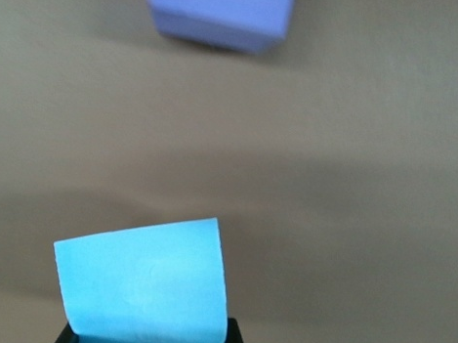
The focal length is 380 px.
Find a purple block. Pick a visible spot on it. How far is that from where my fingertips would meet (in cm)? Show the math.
Where the fingertips would meet: at (156, 336), depth ≈ 16.4 cm
Purple block: at (233, 6), depth ≈ 16.2 cm
Ahead = object depth - fingertip depth = 16.2 - 16.4 = -0.2 cm
Right of the fingertips ≈ 3.3 cm
Down from the fingertips ≈ -14.3 cm
Total distance = √(ahead² + right² + down²) = √((-0.2)² + 3.3² + (-14.3)²) = 14.7 cm
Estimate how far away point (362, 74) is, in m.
0.228
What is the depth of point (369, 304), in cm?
26.7
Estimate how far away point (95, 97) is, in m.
0.227
